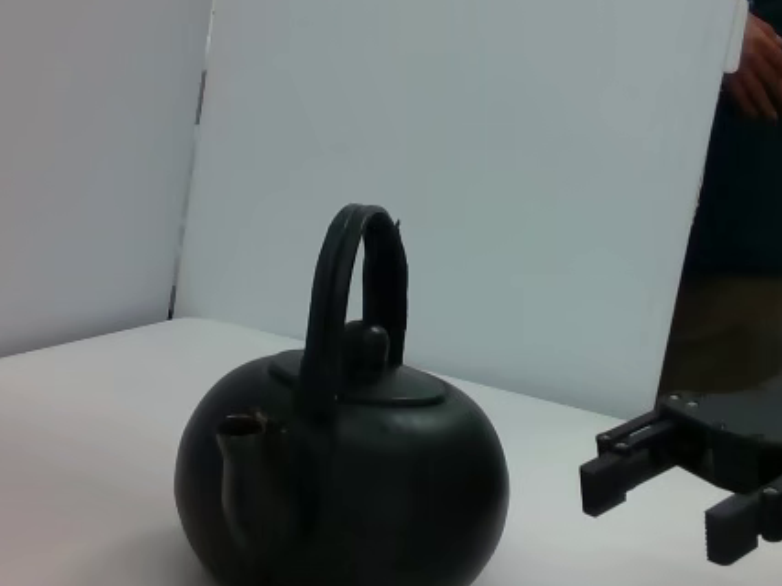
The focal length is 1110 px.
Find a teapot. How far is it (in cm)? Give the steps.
Location: (343, 477)
Edges: (253, 361), (497, 539)
Apparent size = sqrt((497 - 253)^2 + (539 - 361)^2) = 302 px
Physical size ≈ 11.9 cm
Depth = focal length * physical size / apparent size = 1110 * 11.9 / 302 = 43.7 cm
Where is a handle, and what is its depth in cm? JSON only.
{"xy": [359, 222], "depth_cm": 42.4}
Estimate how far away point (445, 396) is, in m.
0.441
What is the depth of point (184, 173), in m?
0.897
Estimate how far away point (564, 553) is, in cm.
53.5
